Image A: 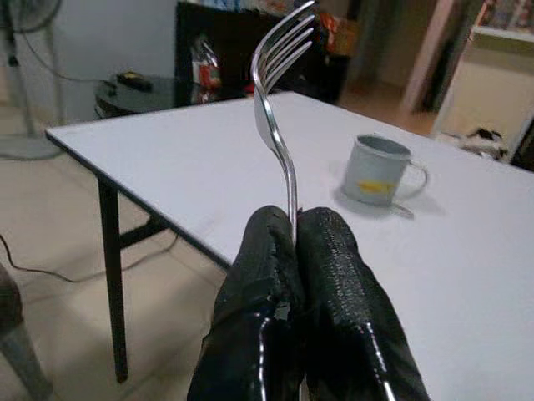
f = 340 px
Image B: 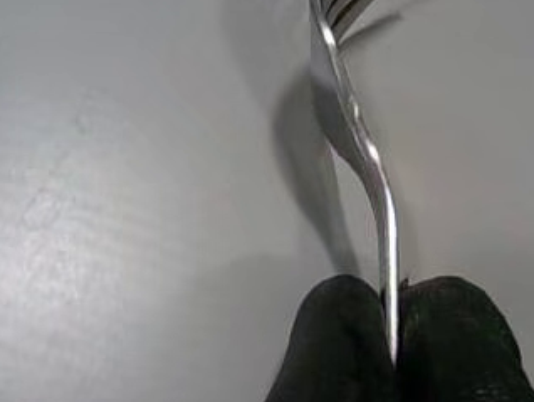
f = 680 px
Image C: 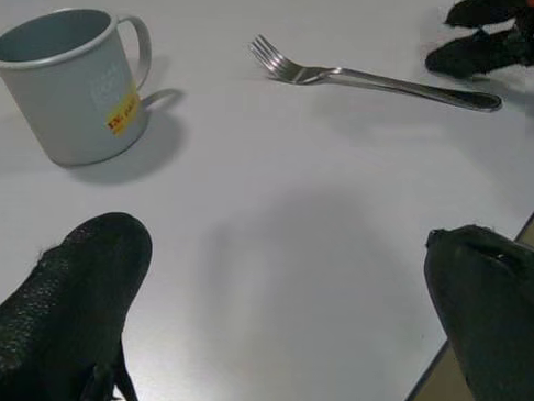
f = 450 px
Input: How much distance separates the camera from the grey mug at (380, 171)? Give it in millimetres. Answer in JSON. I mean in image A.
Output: {"value_mm": 422}
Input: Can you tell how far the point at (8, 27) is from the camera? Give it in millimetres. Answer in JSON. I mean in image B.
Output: {"value_mm": 130}
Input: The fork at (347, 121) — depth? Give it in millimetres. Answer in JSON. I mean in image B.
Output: {"value_mm": 104}
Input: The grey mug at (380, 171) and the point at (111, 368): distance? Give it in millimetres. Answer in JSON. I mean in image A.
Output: {"value_mm": 807}
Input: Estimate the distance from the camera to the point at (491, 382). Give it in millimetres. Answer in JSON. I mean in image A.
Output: {"value_mm": 263}
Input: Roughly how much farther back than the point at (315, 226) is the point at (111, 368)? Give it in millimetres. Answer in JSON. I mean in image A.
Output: {"value_mm": 749}
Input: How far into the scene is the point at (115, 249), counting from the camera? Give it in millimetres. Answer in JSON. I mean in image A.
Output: {"value_mm": 628}
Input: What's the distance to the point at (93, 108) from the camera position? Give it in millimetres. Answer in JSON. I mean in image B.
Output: {"value_mm": 125}
